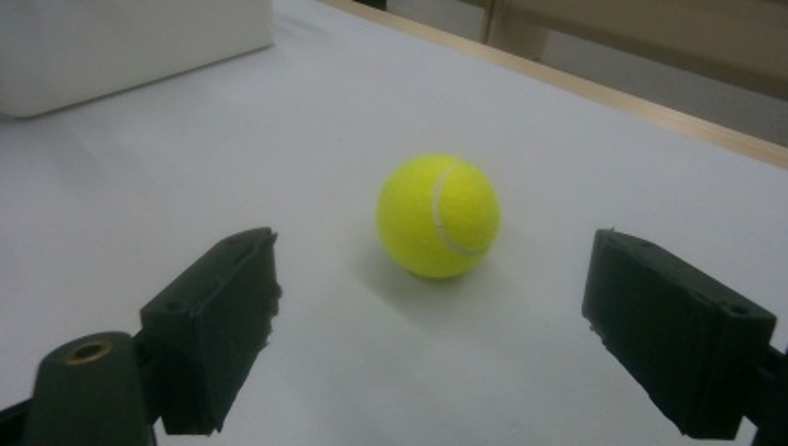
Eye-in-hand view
As the crow flies, the long white bin at column 131, row 45 to the ball at column 441, row 218 is 33.9cm.
The estimated width of the ball is 6.4cm.
